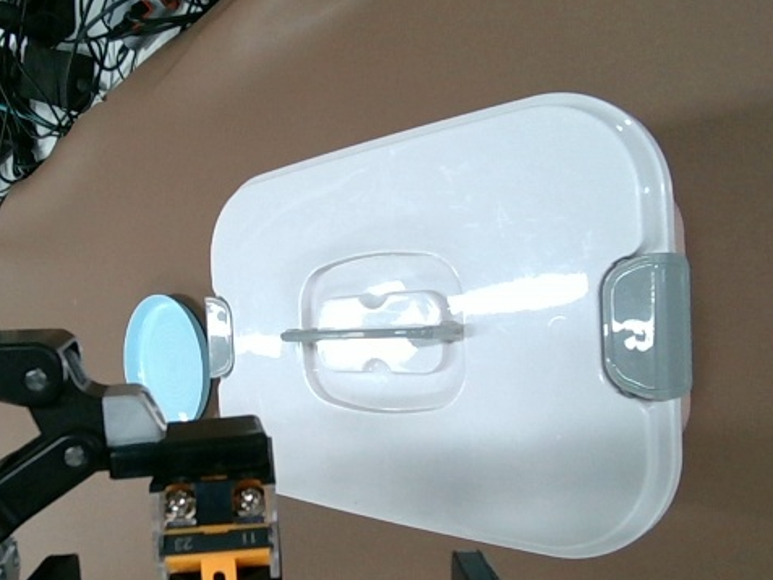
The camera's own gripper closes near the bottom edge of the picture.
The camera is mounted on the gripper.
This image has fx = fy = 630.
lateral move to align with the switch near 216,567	9mm to the left
